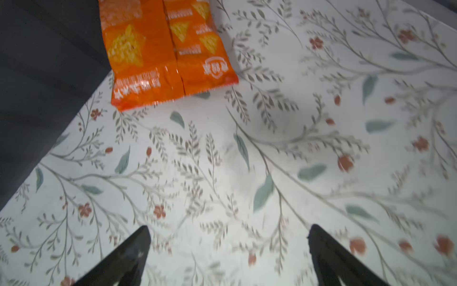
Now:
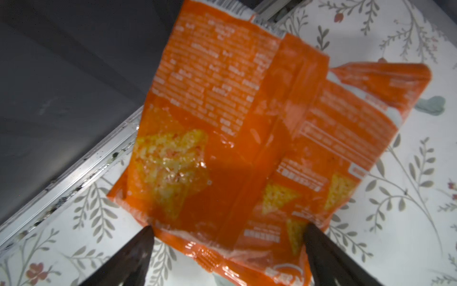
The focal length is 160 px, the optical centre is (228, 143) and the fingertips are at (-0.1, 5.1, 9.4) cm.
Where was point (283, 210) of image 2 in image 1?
[190, 33]
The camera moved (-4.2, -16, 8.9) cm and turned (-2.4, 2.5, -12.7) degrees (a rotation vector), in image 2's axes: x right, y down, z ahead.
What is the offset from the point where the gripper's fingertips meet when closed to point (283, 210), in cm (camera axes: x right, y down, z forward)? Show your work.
Match in image 1: (190, 33)
Lens distortion: small, but non-square pixels can throw off triangulation
Estimated depth ~ 8.0 cm
Right of the camera ~ 2.7 cm
Down from the camera ~ 3.1 cm
Offset = (right, down, depth) - fingertips = (2.7, 3.1, 8.0) - (-0.1, 5.1, 9.4) = (2.8, -2.0, -1.4) cm
Would closing now pinch that exact spot? no
